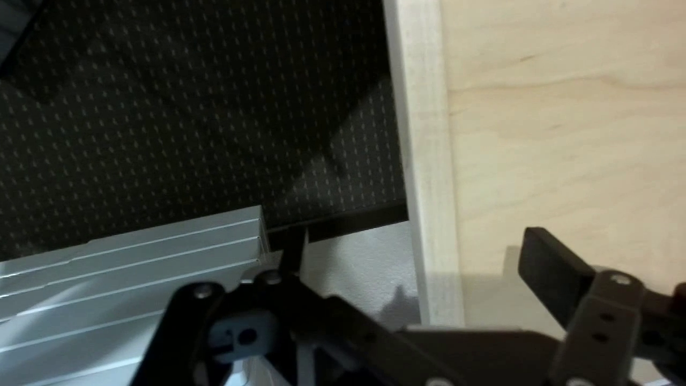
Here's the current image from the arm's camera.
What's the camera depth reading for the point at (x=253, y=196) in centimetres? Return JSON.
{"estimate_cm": 89.5}
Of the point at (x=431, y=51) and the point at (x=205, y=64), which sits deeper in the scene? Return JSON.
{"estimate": "point at (x=205, y=64)"}
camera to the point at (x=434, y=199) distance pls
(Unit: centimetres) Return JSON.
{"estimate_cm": 18.5}
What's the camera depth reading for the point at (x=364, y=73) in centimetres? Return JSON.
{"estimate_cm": 84.8}
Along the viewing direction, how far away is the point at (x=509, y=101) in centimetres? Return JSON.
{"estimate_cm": 18.4}
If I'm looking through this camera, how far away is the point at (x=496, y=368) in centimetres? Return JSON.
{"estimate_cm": 8.4}
